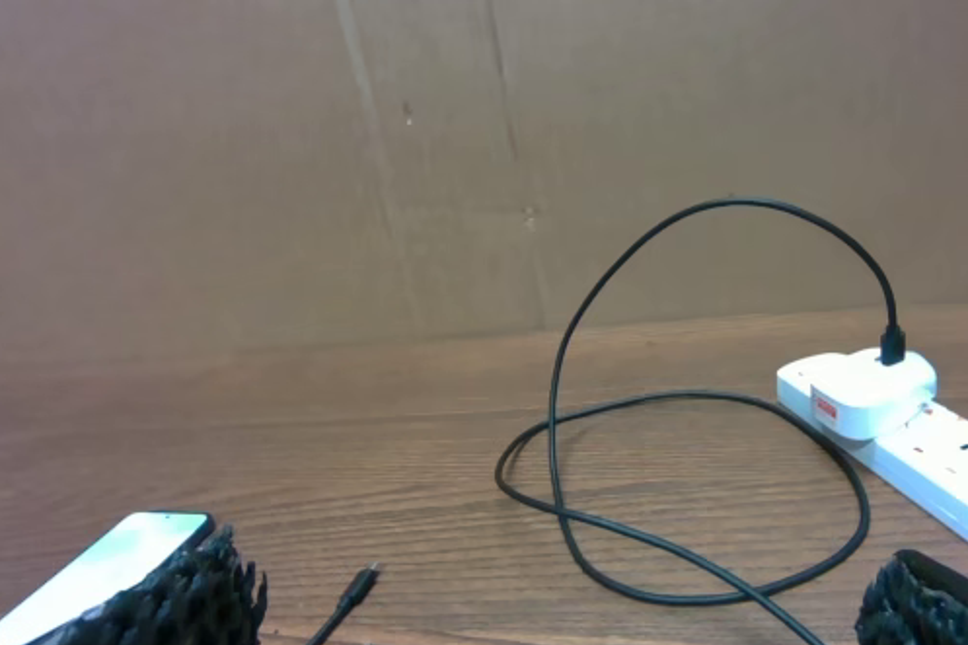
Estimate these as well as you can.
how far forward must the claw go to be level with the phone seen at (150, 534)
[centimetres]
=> around 26 centimetres
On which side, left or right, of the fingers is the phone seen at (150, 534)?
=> left
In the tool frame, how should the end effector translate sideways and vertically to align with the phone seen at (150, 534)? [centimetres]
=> left by 29 centimetres and down by 22 centimetres
